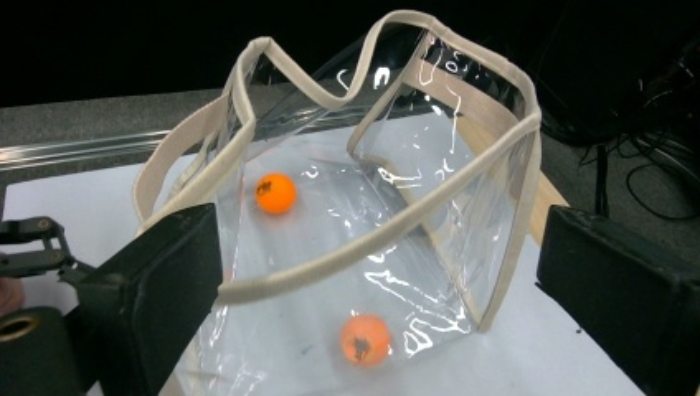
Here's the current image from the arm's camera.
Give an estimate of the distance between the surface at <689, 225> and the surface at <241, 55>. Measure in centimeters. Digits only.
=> 166.3
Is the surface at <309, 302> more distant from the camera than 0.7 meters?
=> No
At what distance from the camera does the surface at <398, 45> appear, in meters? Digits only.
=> 0.317
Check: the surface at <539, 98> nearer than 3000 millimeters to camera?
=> Yes
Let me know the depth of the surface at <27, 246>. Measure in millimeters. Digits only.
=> 287
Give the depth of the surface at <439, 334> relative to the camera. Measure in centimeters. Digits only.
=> 31.9
